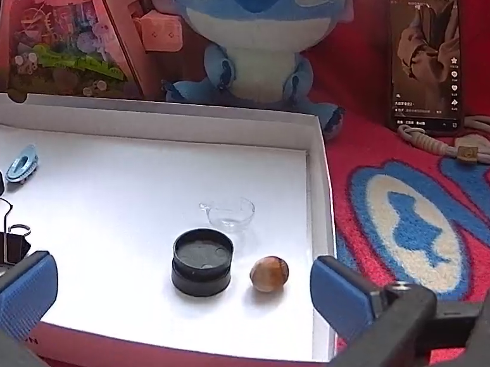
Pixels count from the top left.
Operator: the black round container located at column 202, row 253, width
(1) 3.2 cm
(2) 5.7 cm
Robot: 1
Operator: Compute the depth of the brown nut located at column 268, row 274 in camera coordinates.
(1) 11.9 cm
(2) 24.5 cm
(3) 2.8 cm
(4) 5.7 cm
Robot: 2
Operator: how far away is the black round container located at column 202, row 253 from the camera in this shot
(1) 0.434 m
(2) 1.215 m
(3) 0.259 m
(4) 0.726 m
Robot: 3
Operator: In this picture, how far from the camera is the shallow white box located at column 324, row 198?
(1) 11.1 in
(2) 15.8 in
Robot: 1
